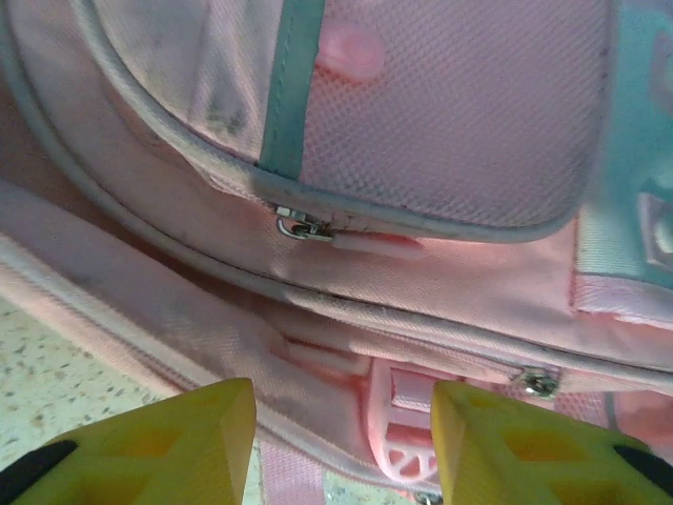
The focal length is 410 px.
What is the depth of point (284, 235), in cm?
11.6
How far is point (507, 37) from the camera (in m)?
0.116
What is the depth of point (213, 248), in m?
0.114
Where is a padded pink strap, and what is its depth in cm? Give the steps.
Position in the image: (290, 478)
Edge pixels: (262, 473), (322, 473)
Apparent size = 322 - 262 = 60 px
Actual size ≈ 2.5 cm
Distance from the camera = focal length · actual size / apparent size = 410 · 2.5 / 60 = 17.1 cm
